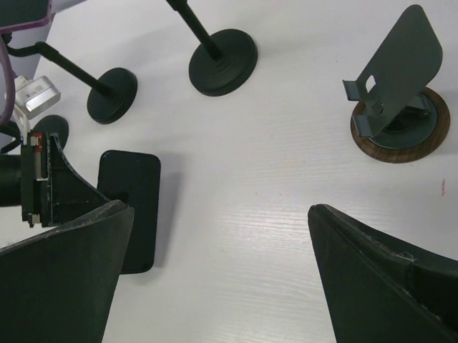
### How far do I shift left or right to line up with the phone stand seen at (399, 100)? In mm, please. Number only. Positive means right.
+146

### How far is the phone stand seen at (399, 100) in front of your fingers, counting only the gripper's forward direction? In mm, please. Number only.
123

